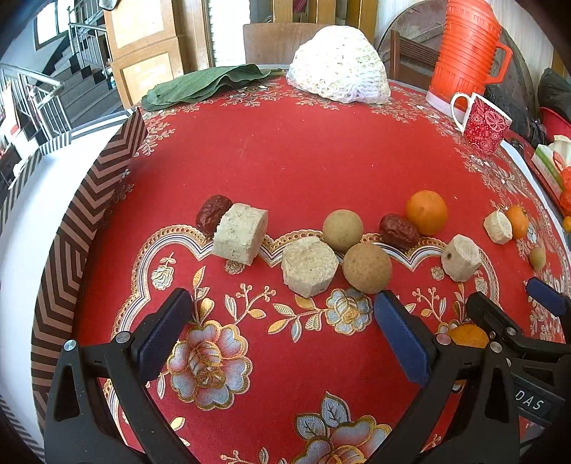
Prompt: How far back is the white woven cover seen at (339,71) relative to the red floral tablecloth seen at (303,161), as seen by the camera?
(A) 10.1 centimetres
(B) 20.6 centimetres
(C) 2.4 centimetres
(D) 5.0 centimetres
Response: D

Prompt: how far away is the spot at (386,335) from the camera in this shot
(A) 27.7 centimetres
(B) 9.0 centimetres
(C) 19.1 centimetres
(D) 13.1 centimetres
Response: B

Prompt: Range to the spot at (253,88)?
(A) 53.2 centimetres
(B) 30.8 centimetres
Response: B

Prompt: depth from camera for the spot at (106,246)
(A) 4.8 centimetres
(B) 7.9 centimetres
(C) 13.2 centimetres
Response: C

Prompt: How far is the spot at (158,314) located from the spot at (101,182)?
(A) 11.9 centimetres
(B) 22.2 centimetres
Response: A

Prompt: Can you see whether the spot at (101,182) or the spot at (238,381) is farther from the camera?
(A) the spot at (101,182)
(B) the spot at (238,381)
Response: A

